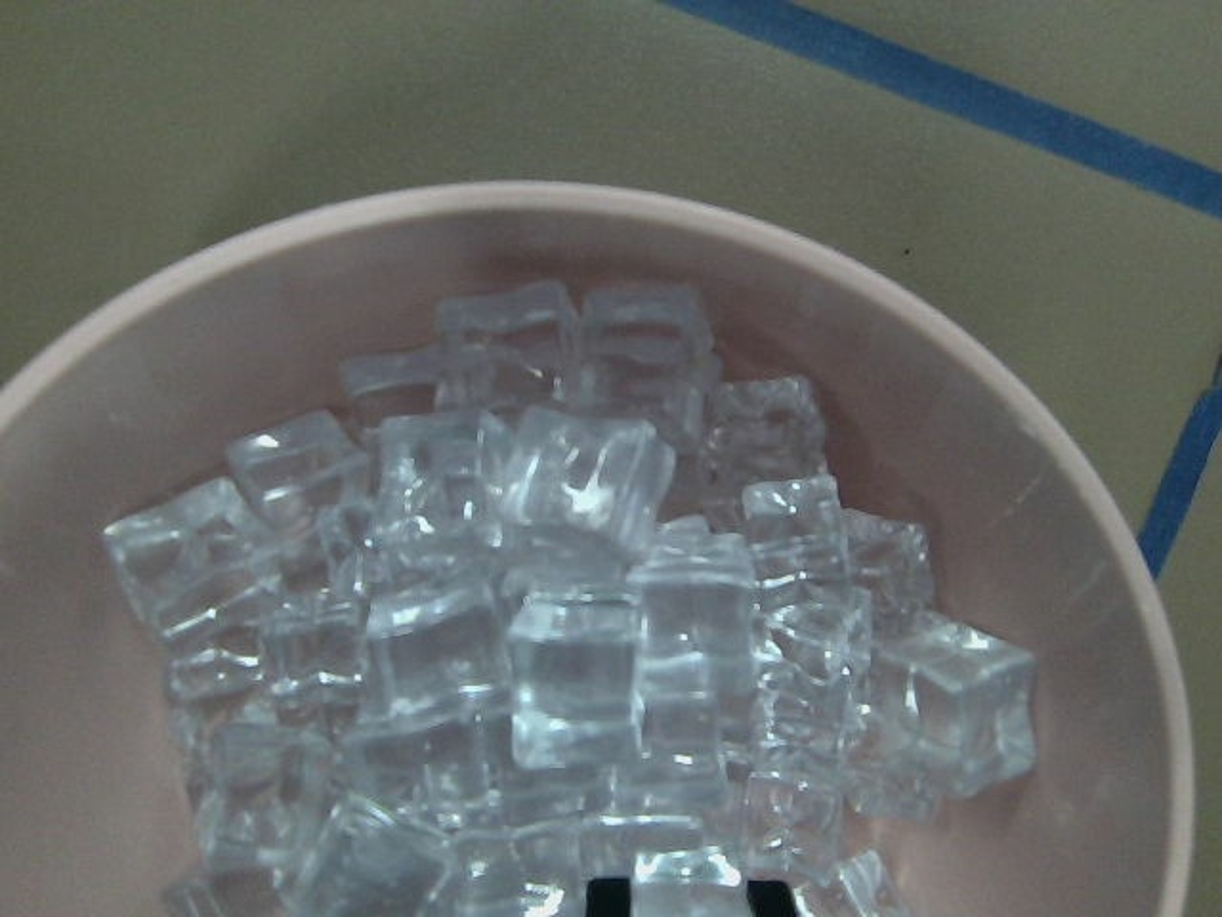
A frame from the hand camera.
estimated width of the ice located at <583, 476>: 1.1 in
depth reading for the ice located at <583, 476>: 6.0 in
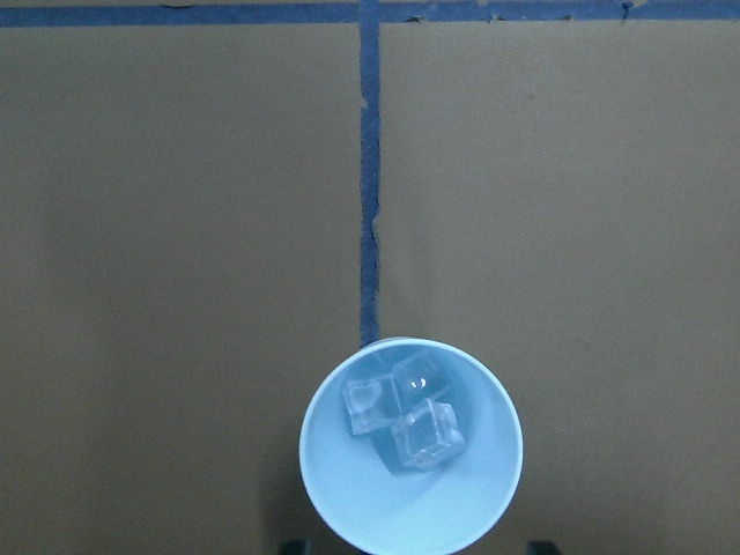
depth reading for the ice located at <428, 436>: 10.1 in
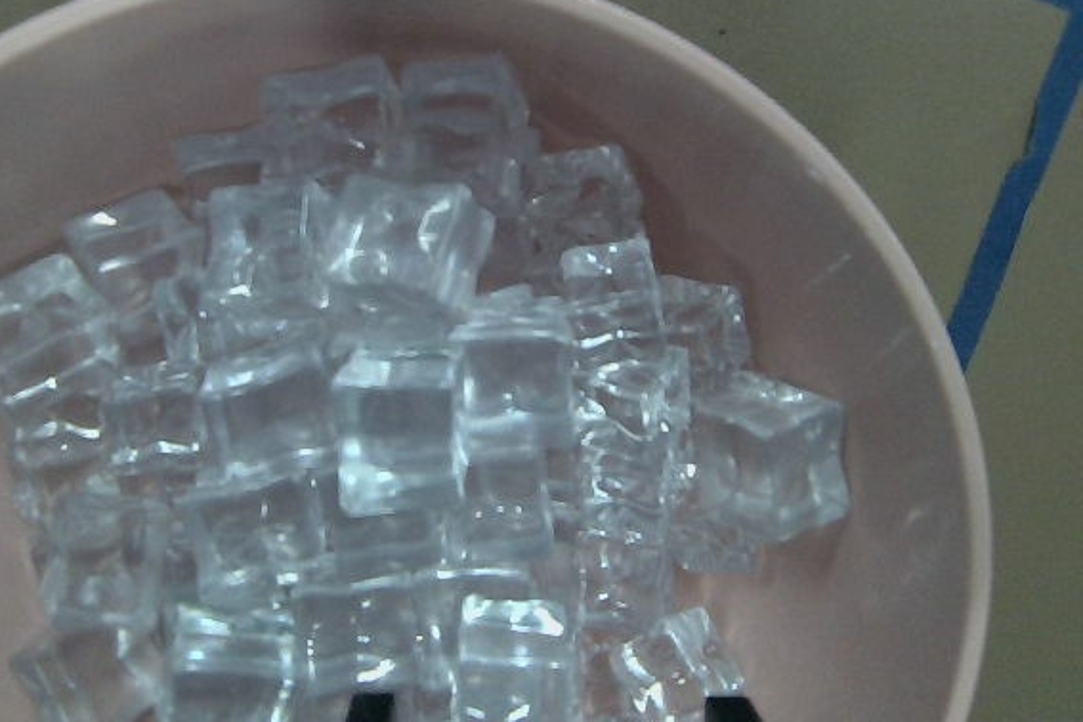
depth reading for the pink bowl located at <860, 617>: 6.4 in
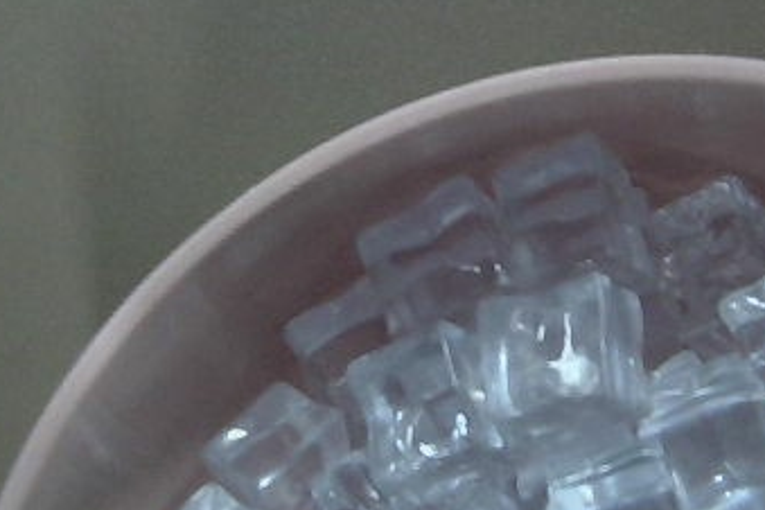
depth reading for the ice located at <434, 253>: 7.4 in
